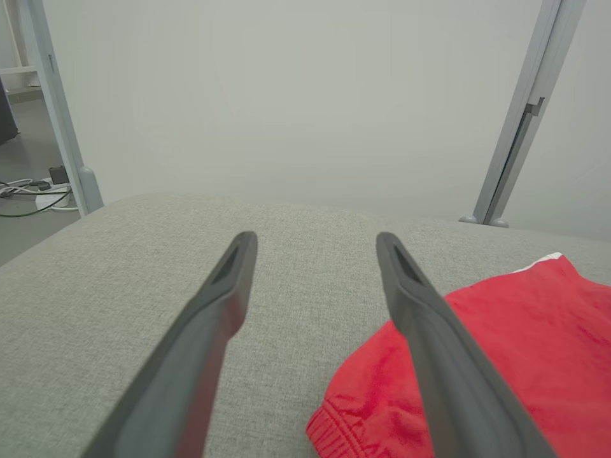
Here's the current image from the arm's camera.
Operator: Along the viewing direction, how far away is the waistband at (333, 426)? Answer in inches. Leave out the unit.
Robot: 6.6
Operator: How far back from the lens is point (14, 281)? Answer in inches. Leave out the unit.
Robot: 11.2
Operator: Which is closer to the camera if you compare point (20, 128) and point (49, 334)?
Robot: point (49, 334)
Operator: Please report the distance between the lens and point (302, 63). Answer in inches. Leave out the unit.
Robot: 23.1
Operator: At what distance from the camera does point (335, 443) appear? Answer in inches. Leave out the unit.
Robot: 6.4
